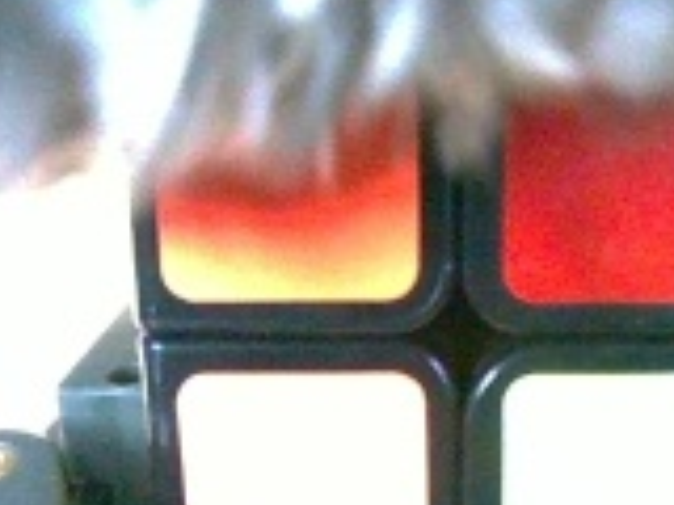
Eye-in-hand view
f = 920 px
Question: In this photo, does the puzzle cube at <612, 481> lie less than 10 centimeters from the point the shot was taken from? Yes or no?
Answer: yes

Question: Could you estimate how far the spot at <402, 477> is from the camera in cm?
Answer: 6.9 centimeters

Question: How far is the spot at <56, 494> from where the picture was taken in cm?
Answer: 6.9 centimeters

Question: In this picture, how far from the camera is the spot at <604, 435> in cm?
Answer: 6.6 centimeters

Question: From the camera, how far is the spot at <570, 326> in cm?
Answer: 6.5 centimeters

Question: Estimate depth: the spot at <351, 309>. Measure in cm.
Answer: 6.8 centimeters

